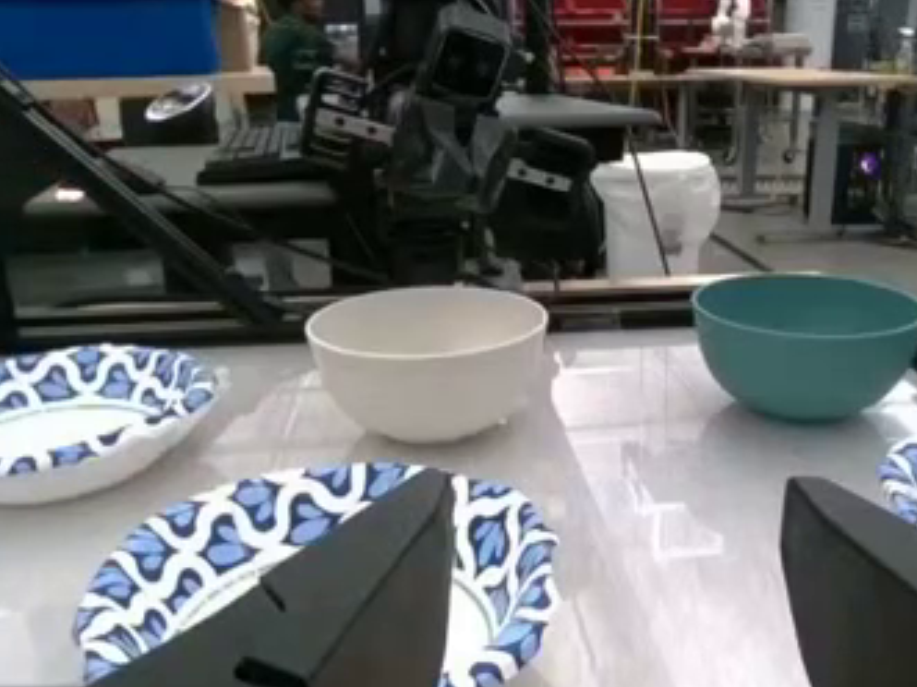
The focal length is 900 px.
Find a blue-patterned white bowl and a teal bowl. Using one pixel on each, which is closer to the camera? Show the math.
Blue-patterned white bowl: at (198, 552), depth ≈ 39.4 cm
Teal bowl: at (832, 353), depth ≈ 53.5 cm
Compare the depths: 39.4 < 53.5
Closer: blue-patterned white bowl
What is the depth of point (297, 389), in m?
0.655
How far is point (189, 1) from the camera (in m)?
2.493
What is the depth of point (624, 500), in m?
0.460
